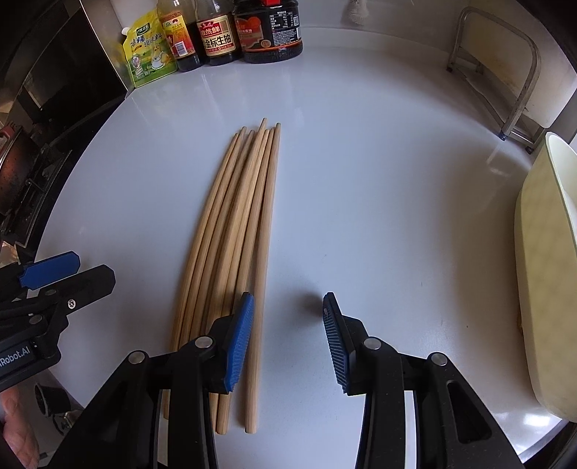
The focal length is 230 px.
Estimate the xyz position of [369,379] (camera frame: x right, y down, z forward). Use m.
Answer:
(0.028, 0.049, 0.062)

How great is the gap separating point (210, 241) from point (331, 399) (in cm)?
12.6

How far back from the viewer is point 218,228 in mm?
150

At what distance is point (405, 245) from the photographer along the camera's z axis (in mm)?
137

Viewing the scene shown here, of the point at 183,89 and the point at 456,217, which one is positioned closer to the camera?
the point at 456,217

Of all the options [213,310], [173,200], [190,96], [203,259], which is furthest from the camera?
[190,96]

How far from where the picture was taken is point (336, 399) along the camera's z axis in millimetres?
101

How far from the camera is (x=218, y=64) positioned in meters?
0.302

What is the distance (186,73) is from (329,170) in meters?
0.374

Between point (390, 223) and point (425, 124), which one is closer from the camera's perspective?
point (390, 223)

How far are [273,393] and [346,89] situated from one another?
0.981 feet

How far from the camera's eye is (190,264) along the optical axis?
0.141 m

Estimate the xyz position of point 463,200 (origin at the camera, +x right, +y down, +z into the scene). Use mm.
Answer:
(145, -30, 147)

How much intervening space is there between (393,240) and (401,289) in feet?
0.109

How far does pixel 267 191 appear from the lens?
16.0cm

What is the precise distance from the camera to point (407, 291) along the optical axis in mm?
124

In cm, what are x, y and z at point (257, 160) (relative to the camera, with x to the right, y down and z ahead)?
(-2.4, -5.9, 17.3)

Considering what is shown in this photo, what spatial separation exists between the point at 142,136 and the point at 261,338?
28.1 centimetres

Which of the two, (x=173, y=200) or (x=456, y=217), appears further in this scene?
(x=173, y=200)

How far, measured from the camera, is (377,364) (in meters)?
0.063

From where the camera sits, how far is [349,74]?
0.244 m

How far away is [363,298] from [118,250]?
198 millimetres

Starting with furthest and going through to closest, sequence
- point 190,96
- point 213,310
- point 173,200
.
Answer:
point 190,96 > point 173,200 > point 213,310
